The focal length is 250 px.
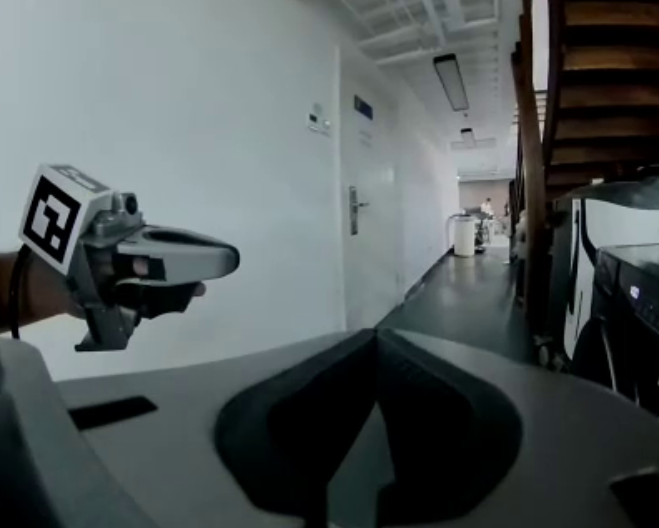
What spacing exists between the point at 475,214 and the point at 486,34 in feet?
11.986

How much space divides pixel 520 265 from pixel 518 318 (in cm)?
54.6

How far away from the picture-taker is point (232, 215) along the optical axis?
0.963 metres

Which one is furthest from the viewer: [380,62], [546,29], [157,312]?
[380,62]

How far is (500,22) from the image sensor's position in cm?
99.3

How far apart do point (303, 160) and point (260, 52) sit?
1.886 ft

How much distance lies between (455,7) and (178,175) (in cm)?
187.0

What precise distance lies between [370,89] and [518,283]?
234.6 cm

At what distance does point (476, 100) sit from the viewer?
2.653 m

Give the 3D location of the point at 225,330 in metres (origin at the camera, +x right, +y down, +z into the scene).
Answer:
(-0.409, 0.268, 0.993)

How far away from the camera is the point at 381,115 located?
1.934 meters

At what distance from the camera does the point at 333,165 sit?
4.783 feet

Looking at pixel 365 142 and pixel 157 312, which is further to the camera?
pixel 365 142

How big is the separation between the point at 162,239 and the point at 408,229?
2655mm

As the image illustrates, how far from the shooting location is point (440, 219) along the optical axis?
400.0 cm

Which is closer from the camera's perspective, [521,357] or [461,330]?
[521,357]

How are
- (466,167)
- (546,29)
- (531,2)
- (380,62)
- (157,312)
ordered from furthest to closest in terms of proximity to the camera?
(466,167), (380,62), (546,29), (531,2), (157,312)

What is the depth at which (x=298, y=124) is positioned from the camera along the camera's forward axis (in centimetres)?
117.5

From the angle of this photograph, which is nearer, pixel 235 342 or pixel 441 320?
pixel 235 342

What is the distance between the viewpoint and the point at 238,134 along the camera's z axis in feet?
3.019

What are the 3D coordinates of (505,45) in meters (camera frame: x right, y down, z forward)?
(1.417, -1.769, 1.242)

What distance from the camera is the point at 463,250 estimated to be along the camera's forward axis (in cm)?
456.6

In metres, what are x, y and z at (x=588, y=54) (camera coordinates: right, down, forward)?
(1.406, -1.098, 0.605)
